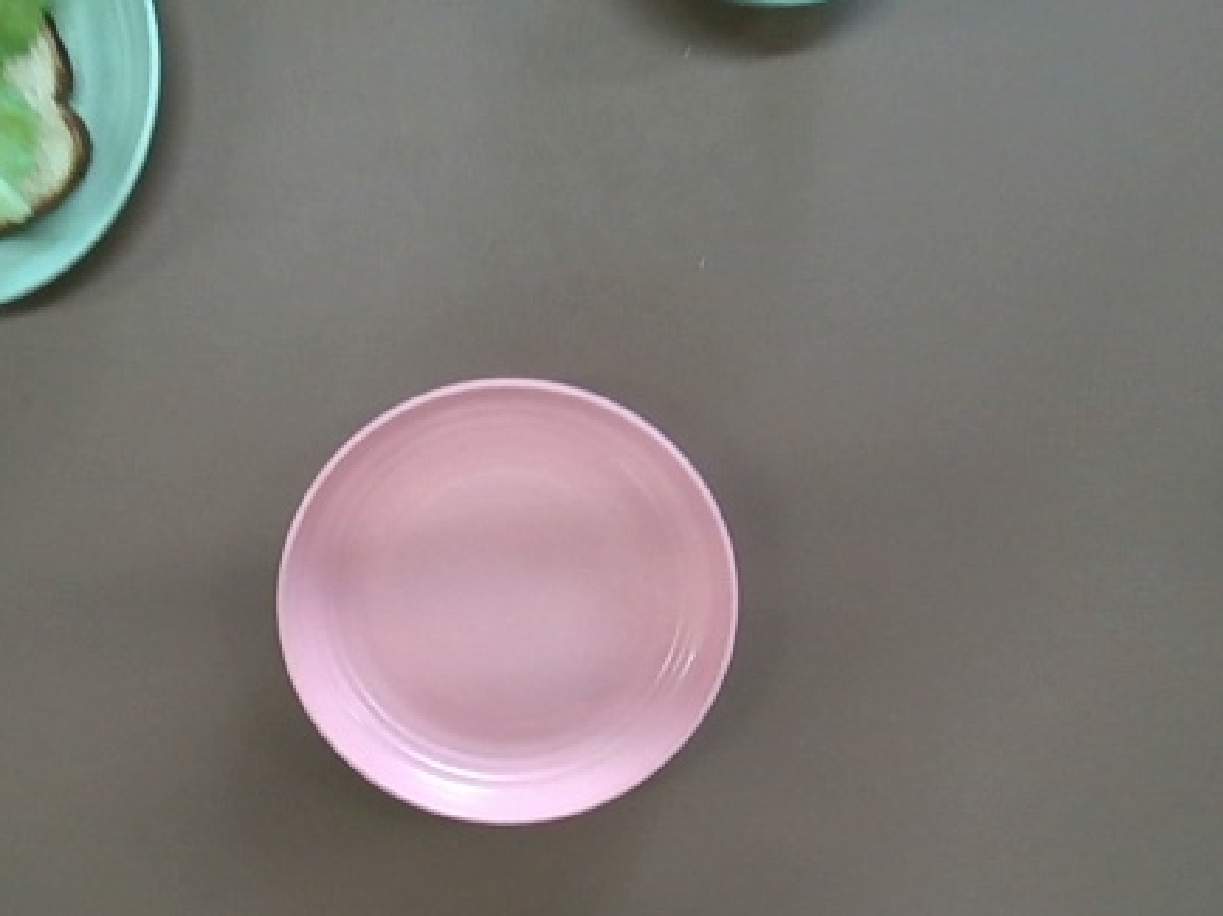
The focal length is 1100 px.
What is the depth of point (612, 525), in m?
0.484
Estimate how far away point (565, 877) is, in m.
0.530
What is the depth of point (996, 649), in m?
0.506
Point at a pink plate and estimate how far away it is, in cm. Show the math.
Position in the image: (511, 590)
Edges: (280, 603), (736, 603)
Size in pixels = 736 - 280 = 456 px
Actual size ~ 19.7 cm
Depth = focal length * actual size / size in pixels = 1100 * 19.7 / 456 = 47.5 cm
